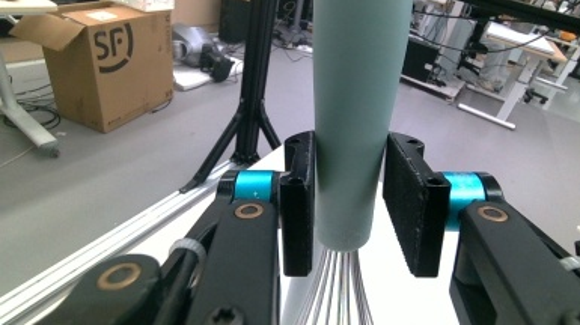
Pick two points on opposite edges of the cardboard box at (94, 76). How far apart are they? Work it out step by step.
True size ≈ 59.6 cm
Endpoints: (88, 3), (99, 130)
Size in the image = √((99 − 88)² + (130 − 3)²) = 127 px
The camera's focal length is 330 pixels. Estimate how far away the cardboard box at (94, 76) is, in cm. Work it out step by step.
Depth = focal length × true size ÷ size in the image = 330 × 59.6 ÷ 127 = 154.9 cm
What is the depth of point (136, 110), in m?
1.760
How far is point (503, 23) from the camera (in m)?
3.156
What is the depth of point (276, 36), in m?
3.466
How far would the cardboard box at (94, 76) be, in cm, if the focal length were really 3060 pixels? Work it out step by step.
Depth = focal length × true size ÷ size in the image = 3060 × 59.6 ÷ 127 = 1436.0 cm
